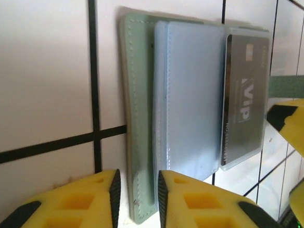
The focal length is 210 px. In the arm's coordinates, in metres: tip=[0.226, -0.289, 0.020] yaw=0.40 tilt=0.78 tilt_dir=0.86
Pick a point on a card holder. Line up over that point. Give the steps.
Card holder: at (137, 108)
Spot straight below the gripper: (130, 174)
Error right in the image ≈ 0.003 m
Error up in the image ≈ 0.031 m
Image right, in the arm's axes = (cos(yaw), sin(yaw)) = (cos(0.40), sin(0.40)) = (0.921, 0.389)
Image up, in the arm's axes = (-sin(yaw), cos(yaw)) = (-0.389, 0.921)
Move = error right * image right + error up * image up = 0.003 * (0.921, 0.389) + 0.031 * (-0.389, 0.921) = (-0.009, 0.030) m
Target = tip + move = (0.226, -0.289) + (-0.009, 0.030) = (0.217, -0.259) m
Length of the move = sqrt((-0.009)^2 + 0.030^2) = 0.031 m
Already lined up (within 0.02 m)? 0.031 >= 0.02, so no
